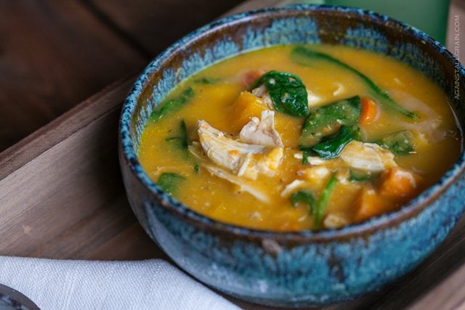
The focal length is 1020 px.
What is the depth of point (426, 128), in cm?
42.7
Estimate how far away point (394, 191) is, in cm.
39.2
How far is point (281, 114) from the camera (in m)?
0.438
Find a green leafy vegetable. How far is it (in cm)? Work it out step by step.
Pixel: (370, 84)
Edge pixels: (295, 48), (417, 116)
Size in pixels = √((417 - 295)² + (116 - 48)²) = 140 px
Real size ≈ 6.2 cm
Distance = focal length · real size / size in pixels = 1020 · 6.2 / 140 = 45.2 cm
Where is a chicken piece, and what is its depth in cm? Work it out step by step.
Pixel: (238, 153)
Edge pixels: (198, 136), (277, 168)
Size in pixels = √((277 - 198)² + (168 - 136)²) = 85 px
Real size ≈ 3.4 cm
Distance = focal length · real size / size in pixels = 1020 · 3.4 / 85 = 40.8 cm
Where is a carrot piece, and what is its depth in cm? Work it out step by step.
Pixel: (399, 183)
Edge pixels: (381, 184), (419, 179)
Size in pixels = √((419 - 381)² + (184 - 179)²) = 38 px
Real size ≈ 1.5 cm
Distance = focal length · real size / size in pixels = 1020 · 1.5 / 38 = 40.3 cm
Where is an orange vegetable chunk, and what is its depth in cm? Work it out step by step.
Pixel: (246, 109)
Edge pixels: (232, 128), (257, 97)
Size in pixels = √((257 - 232)² + (128 - 97)²) = 40 px
Real size ≈ 1.7 cm
Distance = focal length · real size / size in pixels = 1020 · 1.7 / 40 = 43.4 cm
